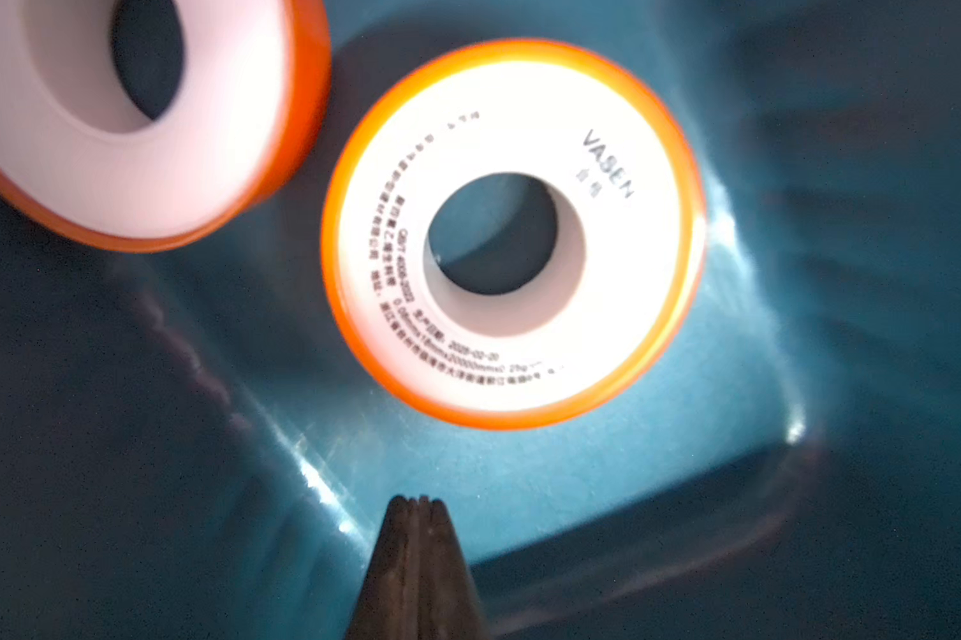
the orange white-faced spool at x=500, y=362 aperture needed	2.7 inches
